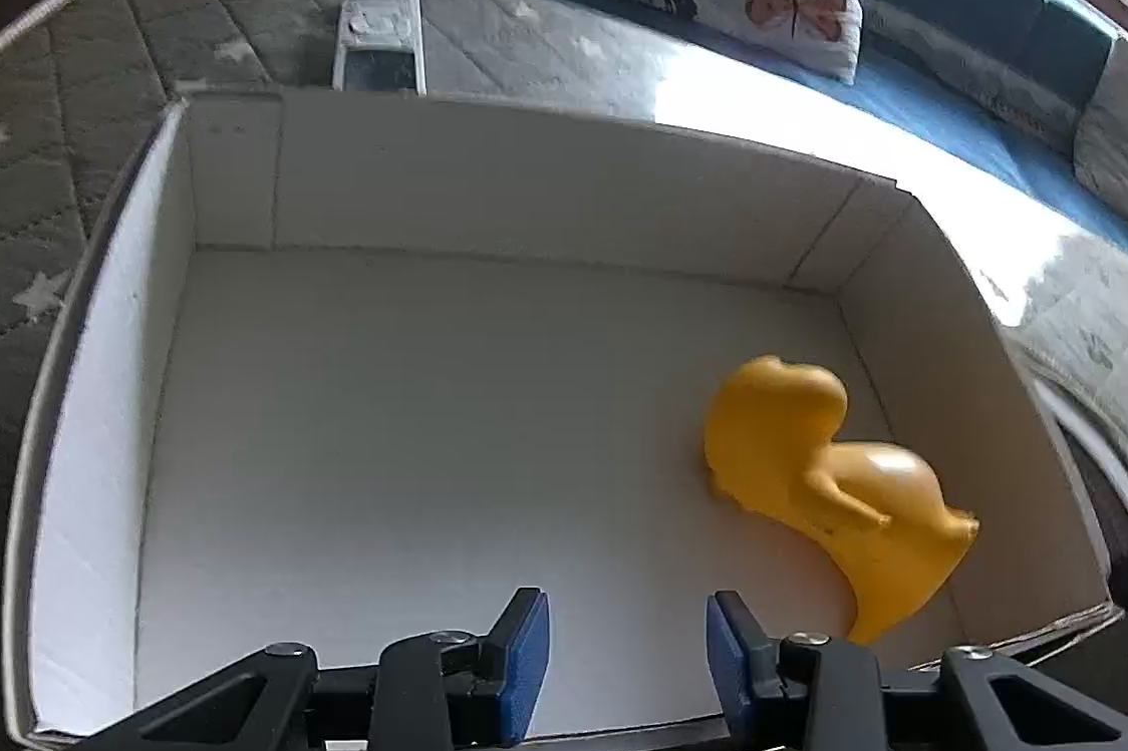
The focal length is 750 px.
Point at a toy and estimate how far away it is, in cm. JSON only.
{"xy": [871, 502], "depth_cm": 20.9}
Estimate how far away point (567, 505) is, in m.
0.228
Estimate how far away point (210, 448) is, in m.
0.197
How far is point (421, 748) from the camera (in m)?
0.072
